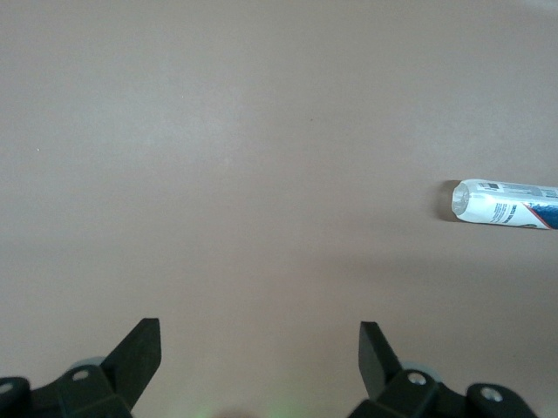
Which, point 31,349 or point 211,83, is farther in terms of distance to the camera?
point 31,349

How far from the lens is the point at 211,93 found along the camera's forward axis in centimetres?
60.5

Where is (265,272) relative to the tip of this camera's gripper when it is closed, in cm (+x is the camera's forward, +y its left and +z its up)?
(48.6, 2.1, -5.2)

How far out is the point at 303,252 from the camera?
2.112 feet

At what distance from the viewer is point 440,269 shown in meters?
0.647

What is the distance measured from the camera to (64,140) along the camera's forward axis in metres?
0.618

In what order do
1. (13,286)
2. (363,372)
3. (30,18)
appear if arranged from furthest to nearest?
(13,286)
(30,18)
(363,372)

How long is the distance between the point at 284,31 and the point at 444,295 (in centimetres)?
57.5

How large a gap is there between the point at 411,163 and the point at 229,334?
0.481m

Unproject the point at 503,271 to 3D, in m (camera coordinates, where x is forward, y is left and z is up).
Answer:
(0.646, -0.428, -0.113)

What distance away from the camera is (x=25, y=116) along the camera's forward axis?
612 millimetres

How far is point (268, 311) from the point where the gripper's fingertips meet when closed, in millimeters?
514

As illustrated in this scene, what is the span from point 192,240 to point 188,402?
13.50 inches

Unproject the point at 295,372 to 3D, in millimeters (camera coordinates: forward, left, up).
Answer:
(679, -27, -323)

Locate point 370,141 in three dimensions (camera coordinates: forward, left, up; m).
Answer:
(0.614, -0.161, 0.130)

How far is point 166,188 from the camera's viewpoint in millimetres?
630

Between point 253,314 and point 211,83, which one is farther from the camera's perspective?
point 253,314

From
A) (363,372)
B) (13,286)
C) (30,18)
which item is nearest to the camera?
(363,372)

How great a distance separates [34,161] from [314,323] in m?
0.613

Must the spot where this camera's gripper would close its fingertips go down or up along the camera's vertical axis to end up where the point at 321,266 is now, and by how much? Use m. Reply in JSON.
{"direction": "down", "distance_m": 0.042}

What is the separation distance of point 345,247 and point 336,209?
76 mm

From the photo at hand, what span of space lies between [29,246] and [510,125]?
0.932 metres

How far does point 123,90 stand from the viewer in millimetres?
605

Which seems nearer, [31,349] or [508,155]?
[508,155]

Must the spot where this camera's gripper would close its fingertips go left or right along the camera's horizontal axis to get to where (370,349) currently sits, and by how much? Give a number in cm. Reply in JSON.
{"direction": "right", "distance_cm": 4.5}

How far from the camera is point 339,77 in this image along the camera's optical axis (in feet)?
1.964

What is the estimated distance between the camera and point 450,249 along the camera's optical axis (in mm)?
641
